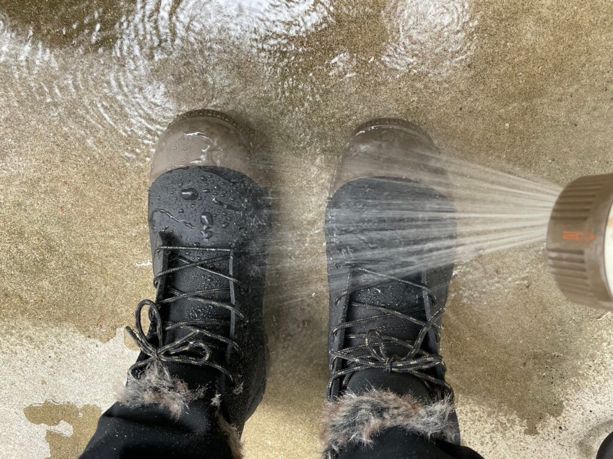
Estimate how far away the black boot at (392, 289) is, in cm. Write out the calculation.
Edges: (392, 119), (392, 444)
Actual span ≈ 28.8 cm
Span in the image = 444 - 119 = 325 px
Focal length ≈ 560 px
Distance = focal length × actual span / span in the image = 560 × 28.8 / 325 = 49.6 cm
